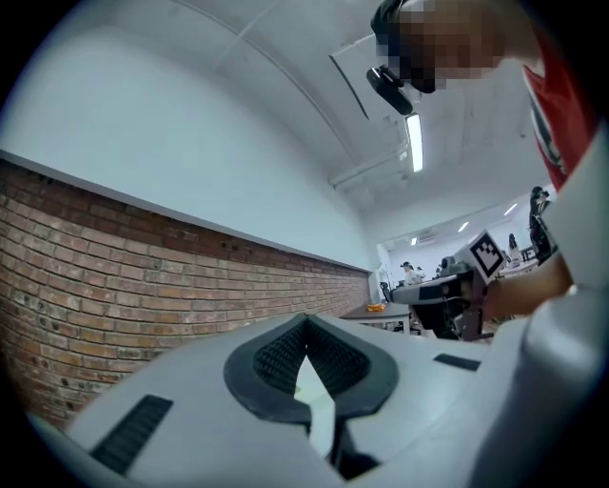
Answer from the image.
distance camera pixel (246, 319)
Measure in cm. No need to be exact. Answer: Its depth is about 79 cm.
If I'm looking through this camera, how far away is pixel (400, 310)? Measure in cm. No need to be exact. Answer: Around 149 cm.
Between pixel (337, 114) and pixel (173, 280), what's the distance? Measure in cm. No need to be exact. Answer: I get 268 cm.
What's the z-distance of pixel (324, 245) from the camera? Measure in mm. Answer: It's 1581 mm away.
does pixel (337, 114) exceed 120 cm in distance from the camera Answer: yep
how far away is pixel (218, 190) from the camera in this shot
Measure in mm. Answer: I'd say 720 mm.
